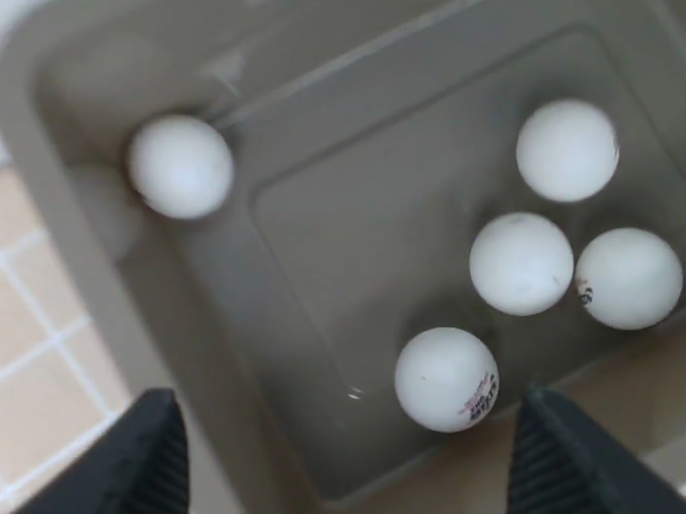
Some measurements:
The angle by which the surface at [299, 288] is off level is 1 deg.
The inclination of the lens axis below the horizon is 80 deg.
